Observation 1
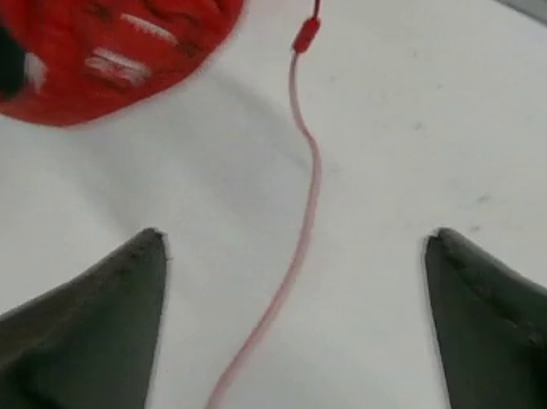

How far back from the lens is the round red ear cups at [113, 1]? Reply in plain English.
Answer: Looks like 18.7cm.
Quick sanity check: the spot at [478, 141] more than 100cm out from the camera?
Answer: No
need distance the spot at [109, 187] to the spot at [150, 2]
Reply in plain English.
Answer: I get 41.9cm.
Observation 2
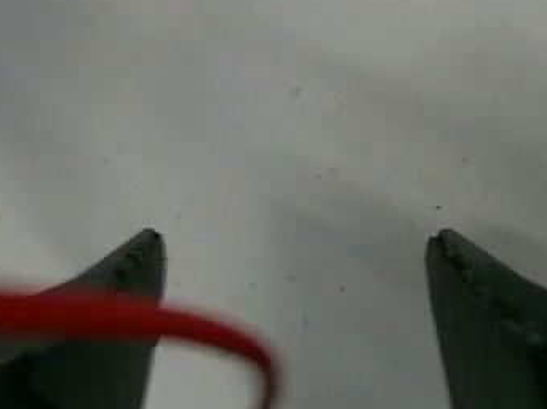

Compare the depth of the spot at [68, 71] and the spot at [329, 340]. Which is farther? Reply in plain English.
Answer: The spot at [68, 71], by depth.
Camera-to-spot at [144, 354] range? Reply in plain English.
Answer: 13.1cm or so.
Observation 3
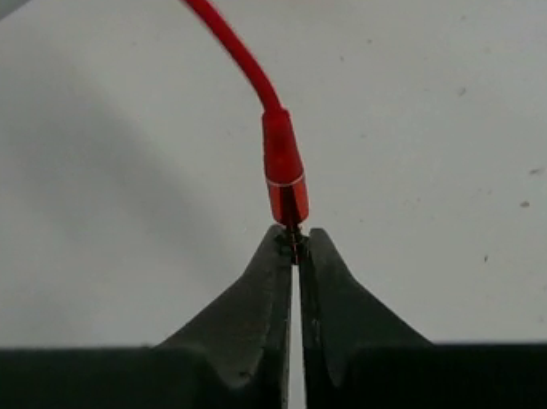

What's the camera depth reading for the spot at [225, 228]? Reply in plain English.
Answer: Somewhere near 46.5cm.
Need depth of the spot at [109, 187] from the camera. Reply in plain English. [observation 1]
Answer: It's roughly 59.1cm from the lens.
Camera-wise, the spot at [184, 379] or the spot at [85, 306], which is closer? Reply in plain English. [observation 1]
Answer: The spot at [85, 306], by the look of it.
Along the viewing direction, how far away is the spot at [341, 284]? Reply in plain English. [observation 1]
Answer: The spot at [341, 284] sits about 49.5cm away.
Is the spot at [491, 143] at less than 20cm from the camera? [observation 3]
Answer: No
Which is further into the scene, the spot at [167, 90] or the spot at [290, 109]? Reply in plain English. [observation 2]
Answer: The spot at [167, 90] is the farther one.
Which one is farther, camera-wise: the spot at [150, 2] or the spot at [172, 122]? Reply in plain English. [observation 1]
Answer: It would be the spot at [172, 122].
